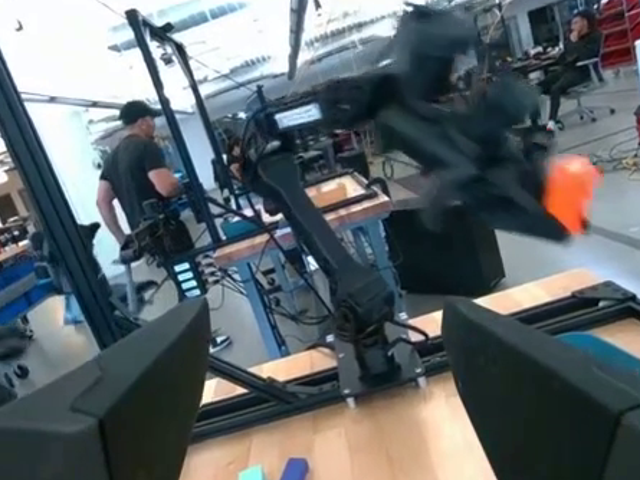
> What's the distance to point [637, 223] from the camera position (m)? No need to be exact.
Point [637, 223] sits about 2.99 m away.
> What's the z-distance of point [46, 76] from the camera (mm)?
4184 mm.
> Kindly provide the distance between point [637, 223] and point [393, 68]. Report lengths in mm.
Close to 3145 mm.
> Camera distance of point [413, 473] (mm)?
Its depth is about 530 mm.
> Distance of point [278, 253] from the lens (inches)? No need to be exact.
It's roughly 80 in from the lens.
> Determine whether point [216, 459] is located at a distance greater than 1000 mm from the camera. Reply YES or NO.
NO.
